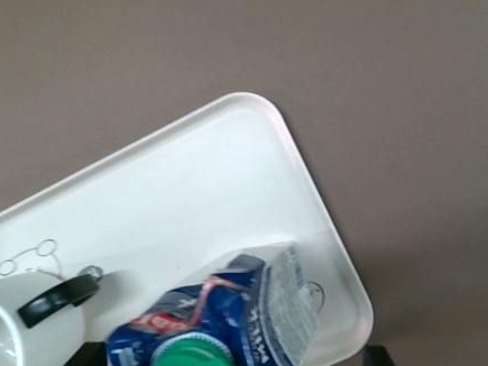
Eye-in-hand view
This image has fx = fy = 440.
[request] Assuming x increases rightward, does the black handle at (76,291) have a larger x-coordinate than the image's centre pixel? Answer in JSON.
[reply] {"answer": "no"}
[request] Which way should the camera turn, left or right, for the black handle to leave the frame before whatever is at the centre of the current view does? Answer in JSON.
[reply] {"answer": "right"}
